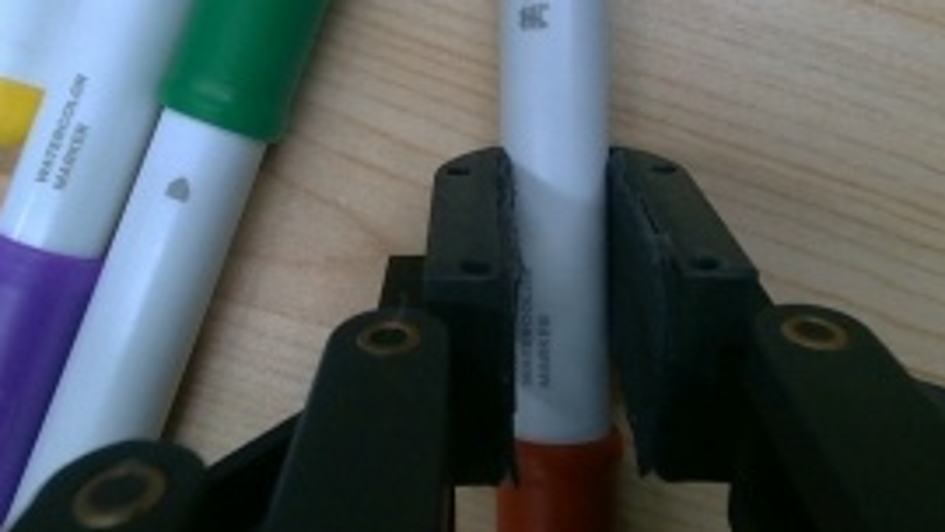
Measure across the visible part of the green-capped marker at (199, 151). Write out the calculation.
Actual size ≈ 1.3 cm
Edge pixels: (154, 135), (253, 171)
Size in pixels = √((253 − 154)² + (171 − 135)²) = 105 px
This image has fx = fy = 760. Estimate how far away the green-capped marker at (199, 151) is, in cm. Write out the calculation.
Depth = focal length × actual size / size in pixels = 760 × 1.3 / 105 = 9.4 cm
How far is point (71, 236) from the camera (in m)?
0.100
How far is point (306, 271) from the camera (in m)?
0.113
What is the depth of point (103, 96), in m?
0.100
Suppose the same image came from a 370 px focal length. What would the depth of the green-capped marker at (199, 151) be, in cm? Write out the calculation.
Depth = focal length × actual size / size in pixels = 370 × 1.3 / 105 = 4.6 cm
